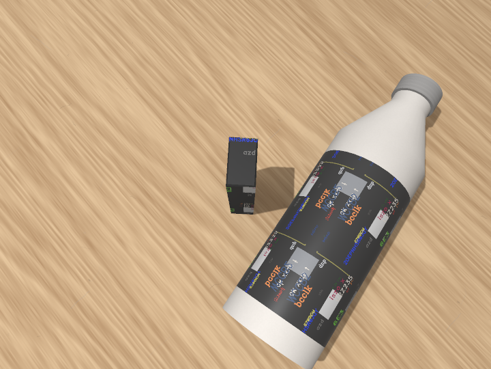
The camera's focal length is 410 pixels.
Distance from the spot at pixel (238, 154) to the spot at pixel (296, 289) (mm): 79 mm
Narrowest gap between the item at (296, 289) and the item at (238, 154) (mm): 19 mm
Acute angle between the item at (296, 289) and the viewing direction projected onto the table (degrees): 34°
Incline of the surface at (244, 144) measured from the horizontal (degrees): 0°
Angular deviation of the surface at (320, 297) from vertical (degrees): 70°
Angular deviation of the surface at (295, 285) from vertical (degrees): 84°
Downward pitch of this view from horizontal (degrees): 75°
